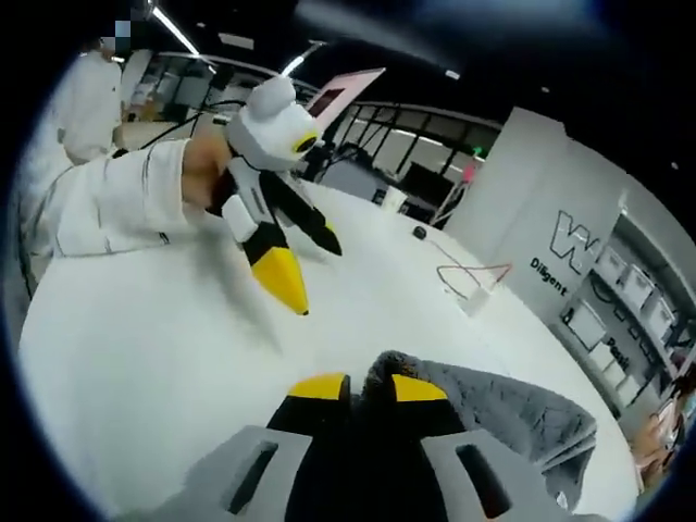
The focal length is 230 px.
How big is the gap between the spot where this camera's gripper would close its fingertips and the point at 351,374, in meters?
0.058

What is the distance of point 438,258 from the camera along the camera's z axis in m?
0.610

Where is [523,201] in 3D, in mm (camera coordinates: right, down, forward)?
(1801, -753, 1974)

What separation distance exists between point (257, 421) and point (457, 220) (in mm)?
2796

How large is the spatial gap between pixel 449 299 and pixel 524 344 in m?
0.242

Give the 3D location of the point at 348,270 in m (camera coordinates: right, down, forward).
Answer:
(-0.015, 0.000, 0.319)

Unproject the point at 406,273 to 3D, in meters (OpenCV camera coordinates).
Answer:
(0.084, 0.006, 0.406)

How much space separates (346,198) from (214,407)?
65.3 cm

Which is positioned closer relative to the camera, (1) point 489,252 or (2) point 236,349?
(2) point 236,349

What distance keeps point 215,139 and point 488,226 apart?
2.678m

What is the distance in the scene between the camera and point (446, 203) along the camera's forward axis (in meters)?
2.502

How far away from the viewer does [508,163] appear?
2036 mm

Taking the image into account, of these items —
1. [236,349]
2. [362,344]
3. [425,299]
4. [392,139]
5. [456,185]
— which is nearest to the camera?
[236,349]

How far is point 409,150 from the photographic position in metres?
3.819

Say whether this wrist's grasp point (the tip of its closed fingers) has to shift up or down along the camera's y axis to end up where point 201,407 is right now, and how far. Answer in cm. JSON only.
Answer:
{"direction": "down", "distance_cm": 2.5}

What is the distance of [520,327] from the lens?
19.22 inches

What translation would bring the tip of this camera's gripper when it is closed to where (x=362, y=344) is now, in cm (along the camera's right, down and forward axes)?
(-0.8, 1.5, 8.3)

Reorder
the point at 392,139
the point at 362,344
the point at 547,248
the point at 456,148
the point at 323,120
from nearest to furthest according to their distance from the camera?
the point at 362,344 → the point at 323,120 → the point at 547,248 → the point at 456,148 → the point at 392,139

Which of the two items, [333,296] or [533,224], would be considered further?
[533,224]

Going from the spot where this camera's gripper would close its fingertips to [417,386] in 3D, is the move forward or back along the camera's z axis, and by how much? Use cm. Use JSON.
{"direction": "back", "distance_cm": 3.6}

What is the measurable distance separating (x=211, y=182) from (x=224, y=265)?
0.280ft

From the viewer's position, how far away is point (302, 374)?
15.4 cm

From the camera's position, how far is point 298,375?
0.495 ft

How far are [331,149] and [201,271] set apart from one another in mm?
591

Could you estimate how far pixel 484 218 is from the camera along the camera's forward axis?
2.301 meters

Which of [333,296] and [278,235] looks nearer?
[278,235]

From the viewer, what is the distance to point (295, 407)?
0.076m
